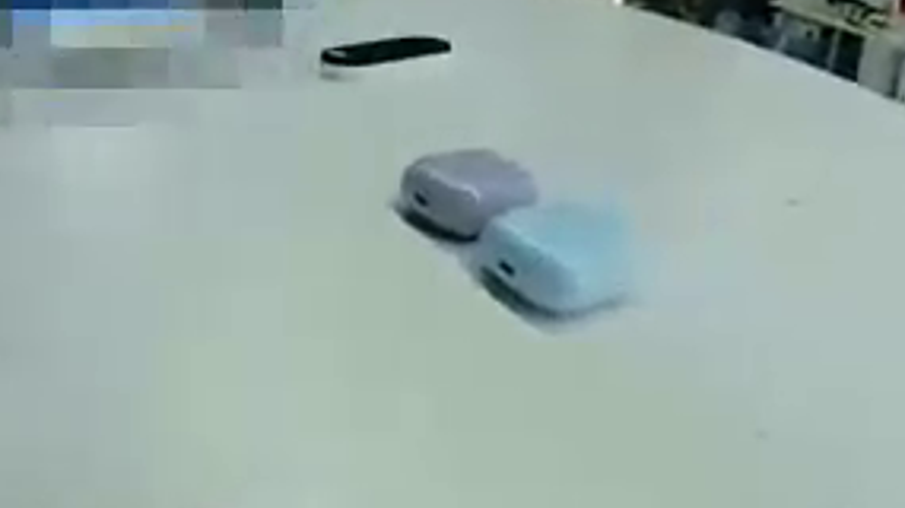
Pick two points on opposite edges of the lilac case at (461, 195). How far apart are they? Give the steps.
True size ≈ 5.5 cm
Edge pixels: (398, 195), (535, 195)
Size in the image = 535 - 398 = 137 px
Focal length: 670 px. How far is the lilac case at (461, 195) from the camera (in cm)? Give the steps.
Distance from the camera = focal length × true size / size in the image = 670 × 5.5 / 137 = 26.9 cm
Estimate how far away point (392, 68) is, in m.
0.484
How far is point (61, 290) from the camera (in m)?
0.206
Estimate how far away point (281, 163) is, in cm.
31.1
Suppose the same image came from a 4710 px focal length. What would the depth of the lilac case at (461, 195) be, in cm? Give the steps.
Distance from the camera = focal length × true size / size in the image = 4710 × 5.5 / 137 = 189.1 cm
